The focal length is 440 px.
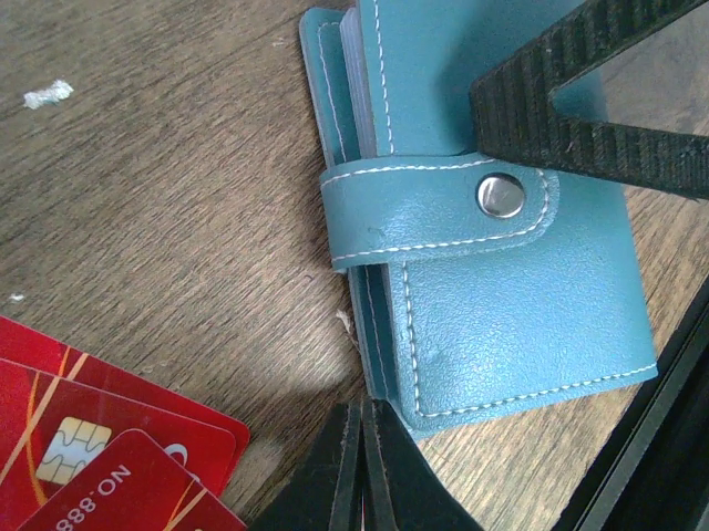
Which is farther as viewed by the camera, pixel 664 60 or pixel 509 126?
pixel 664 60

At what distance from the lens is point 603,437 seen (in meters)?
0.128

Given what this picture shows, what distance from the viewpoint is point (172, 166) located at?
89 mm

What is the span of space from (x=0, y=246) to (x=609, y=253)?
0.128 m

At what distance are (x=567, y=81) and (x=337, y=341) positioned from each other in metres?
0.069

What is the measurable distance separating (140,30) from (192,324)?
0.062m

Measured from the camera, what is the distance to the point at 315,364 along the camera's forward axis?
0.317ft

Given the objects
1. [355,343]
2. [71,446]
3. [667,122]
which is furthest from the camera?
[667,122]

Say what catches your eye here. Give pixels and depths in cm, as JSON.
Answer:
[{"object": "card holder", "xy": [499, 221], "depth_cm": 8.9}]

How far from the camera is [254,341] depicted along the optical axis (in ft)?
0.303

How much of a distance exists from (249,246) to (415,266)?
36 mm

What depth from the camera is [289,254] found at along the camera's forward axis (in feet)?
0.318

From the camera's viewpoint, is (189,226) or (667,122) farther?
(667,122)

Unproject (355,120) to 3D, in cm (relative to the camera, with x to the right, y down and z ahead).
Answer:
(-0.1, -3.4, 9.7)

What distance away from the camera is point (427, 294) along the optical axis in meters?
0.088

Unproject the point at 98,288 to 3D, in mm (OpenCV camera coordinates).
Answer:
(-50, 4, 82)

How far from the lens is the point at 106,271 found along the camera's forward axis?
3.26 inches

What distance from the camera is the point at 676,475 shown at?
0.460ft
